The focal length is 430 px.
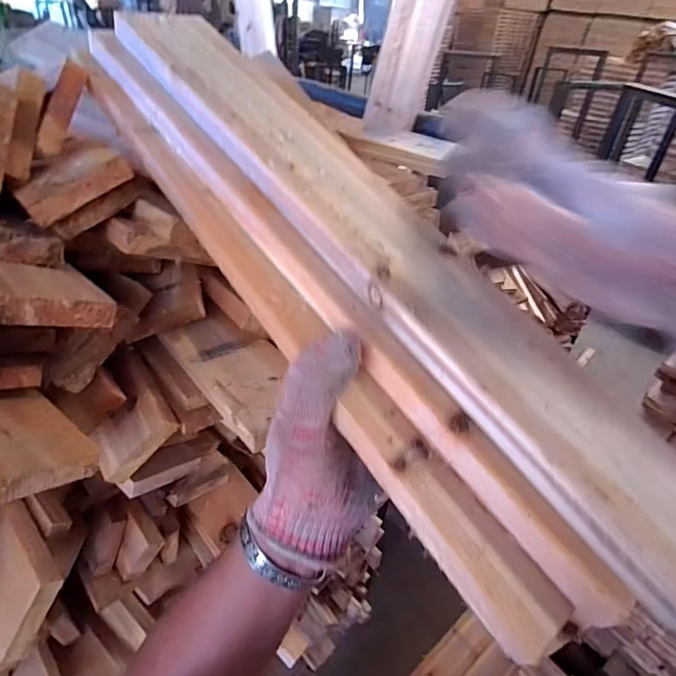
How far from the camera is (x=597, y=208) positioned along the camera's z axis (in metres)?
0.20

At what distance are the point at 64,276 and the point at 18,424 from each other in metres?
0.10

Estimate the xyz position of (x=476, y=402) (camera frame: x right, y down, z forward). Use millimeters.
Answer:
(66, 31, 206)

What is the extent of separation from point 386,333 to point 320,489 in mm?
92

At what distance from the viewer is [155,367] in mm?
399

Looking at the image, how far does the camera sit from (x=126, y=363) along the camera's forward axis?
1.270ft

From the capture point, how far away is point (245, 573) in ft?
0.86

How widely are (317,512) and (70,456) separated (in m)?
0.15

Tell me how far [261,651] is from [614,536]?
227mm

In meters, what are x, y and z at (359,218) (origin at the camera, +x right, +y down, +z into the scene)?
(0.013, -0.069, 0.258)

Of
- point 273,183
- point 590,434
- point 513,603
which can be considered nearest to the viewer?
point 513,603

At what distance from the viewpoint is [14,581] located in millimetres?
310

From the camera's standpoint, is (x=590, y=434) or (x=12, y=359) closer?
(x=590, y=434)

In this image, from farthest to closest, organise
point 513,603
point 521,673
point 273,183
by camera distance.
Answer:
point 521,673 > point 273,183 > point 513,603

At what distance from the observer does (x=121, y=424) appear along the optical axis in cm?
36.1

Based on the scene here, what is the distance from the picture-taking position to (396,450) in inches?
8.29

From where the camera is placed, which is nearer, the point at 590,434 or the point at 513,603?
the point at 513,603

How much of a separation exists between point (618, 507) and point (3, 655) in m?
0.41

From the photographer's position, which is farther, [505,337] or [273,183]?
[273,183]

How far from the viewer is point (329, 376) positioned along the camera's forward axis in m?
0.21

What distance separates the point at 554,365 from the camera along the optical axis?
23.0 centimetres

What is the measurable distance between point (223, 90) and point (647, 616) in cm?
116.7

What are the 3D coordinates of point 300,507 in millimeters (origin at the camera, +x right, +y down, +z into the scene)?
(-21, 95, 236)
